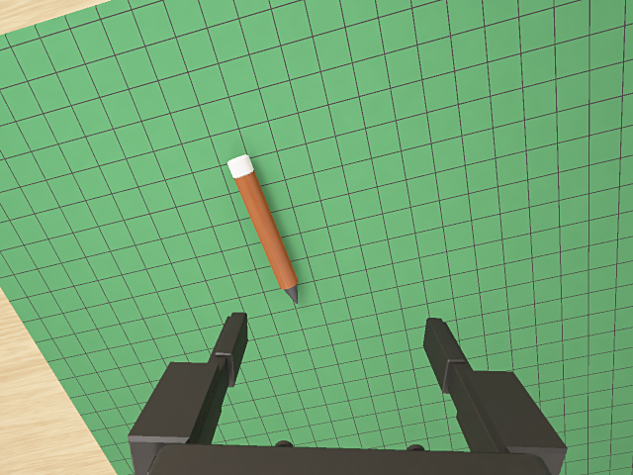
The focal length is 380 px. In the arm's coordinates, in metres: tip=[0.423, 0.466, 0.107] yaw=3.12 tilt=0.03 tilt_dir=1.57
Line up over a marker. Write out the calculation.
Marker: pixel (264, 224)
Where the gripper would land: (329, 230)
Offset right in the picture ~ -0.049 m
Offset up in the picture ~ 0.009 m
Picture right, in the arm's axes = (cos(yaw), sin(yaw)) = (cos(3.12), sin(3.12)) = (-1.000, 0.022)
Picture up, in the arm's axes = (-sin(yaw), cos(yaw)) = (-0.022, -1.000)
Move = offset right * picture right + offset up * picture up = -0.049 * (-1.000, 0.022) + 0.009 * (-0.022, -1.000) = (0.049, -0.010) m
Goal = tip + move = (0.423, 0.466) + (0.049, -0.010) = (0.472, 0.456) m
Distance to move = sqrt(0.049**2 + (-0.010)**2) = 0.050 m
Lined up to begin with (within 0.02 m)? 0.050 >= 0.02, so no
